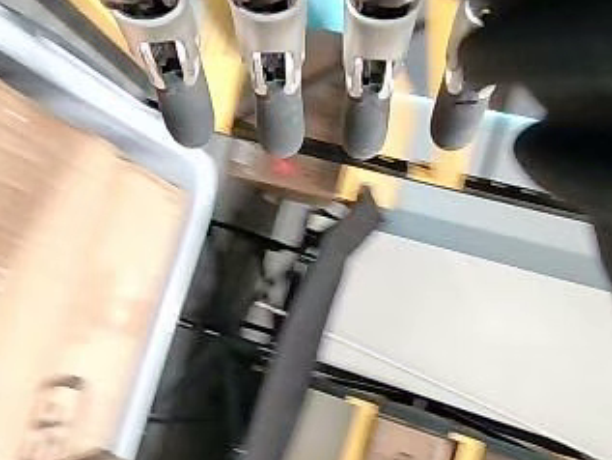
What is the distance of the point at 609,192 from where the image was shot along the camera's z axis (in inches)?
2.29

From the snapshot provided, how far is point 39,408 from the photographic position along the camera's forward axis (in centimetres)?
45.8

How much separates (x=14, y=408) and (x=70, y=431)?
3.49 inches

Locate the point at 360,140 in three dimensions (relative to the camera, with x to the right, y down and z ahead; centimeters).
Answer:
(1.7, -2.7, 17.8)

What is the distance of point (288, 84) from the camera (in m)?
0.159

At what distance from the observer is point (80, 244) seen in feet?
1.463

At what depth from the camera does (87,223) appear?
45.0 centimetres

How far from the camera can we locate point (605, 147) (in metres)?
0.059

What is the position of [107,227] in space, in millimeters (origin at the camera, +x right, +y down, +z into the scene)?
(-161, -3, 477)

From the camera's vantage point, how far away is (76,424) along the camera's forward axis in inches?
20.10

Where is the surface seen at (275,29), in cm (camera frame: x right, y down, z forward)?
(-0.7, -4.7, 13.8)

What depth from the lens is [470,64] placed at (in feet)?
0.231

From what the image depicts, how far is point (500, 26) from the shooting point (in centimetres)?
6.3
